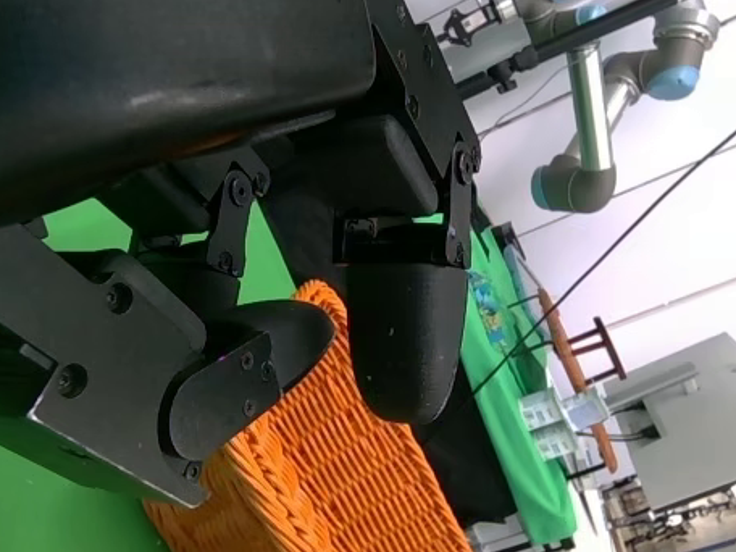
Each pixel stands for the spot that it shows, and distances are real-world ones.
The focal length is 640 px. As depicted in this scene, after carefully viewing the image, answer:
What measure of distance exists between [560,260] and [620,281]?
0.641ft

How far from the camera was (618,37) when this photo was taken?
1.581m

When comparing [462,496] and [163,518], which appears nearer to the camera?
[163,518]

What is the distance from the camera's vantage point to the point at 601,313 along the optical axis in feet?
6.362

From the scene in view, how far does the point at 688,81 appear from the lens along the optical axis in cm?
146.7

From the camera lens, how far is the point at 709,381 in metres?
1.402

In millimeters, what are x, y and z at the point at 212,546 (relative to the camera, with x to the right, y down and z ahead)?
(-73, 126, 299)

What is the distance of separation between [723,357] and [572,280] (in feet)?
2.028

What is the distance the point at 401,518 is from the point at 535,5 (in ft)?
3.871

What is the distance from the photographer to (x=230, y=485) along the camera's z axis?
272 millimetres

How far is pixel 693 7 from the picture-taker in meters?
1.448

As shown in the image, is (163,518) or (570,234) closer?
(163,518)

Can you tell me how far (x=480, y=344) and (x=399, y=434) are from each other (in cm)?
47.7

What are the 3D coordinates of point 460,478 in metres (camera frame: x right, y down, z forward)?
(0.140, 0.304, 0.952)

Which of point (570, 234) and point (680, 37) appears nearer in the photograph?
point (680, 37)

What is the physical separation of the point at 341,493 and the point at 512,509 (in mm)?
590

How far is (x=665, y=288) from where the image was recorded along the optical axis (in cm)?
188.8

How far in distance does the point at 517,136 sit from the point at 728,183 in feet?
2.085

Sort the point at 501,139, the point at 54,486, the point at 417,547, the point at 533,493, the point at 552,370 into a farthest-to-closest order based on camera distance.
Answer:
the point at 501,139, the point at 552,370, the point at 533,493, the point at 417,547, the point at 54,486

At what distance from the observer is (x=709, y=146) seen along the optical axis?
179.0cm

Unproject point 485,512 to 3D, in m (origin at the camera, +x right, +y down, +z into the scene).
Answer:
(0.178, 0.358, 0.957)

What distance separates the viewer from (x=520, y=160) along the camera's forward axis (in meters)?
1.889

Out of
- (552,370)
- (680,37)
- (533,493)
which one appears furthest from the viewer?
(680,37)
